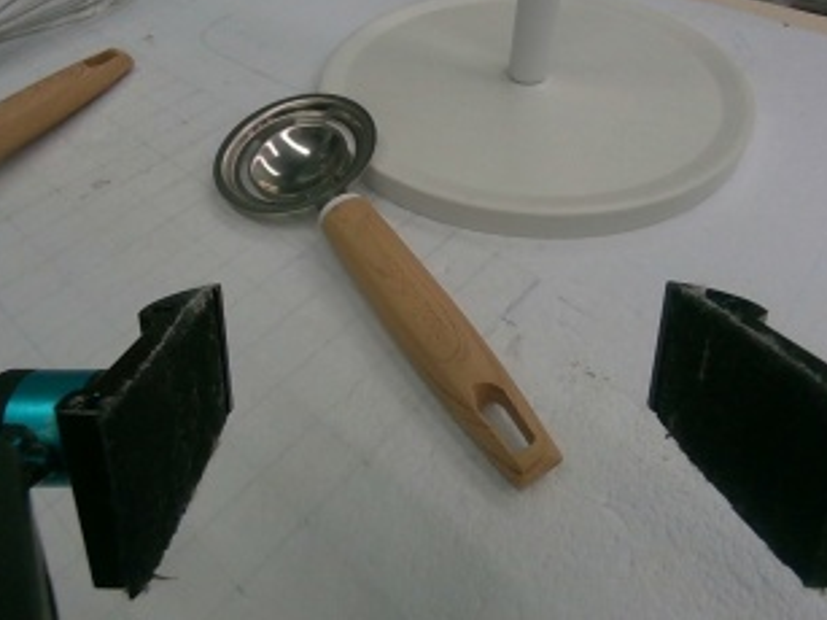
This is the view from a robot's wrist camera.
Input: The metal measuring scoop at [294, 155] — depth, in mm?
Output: The depth is 256 millimeters.
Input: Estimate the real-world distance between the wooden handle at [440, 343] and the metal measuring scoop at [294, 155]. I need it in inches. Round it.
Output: It comes to 5 inches.
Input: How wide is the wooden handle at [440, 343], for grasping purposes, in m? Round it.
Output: Somewhere near 0.02 meters.
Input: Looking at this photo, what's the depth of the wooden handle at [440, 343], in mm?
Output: Estimated at 182 millimeters.
